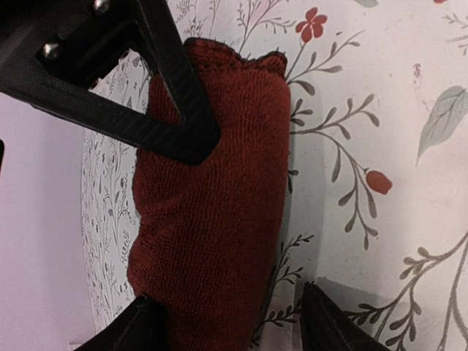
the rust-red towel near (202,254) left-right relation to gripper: Left
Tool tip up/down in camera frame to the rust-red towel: Up
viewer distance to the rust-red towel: 8.1 centimeters
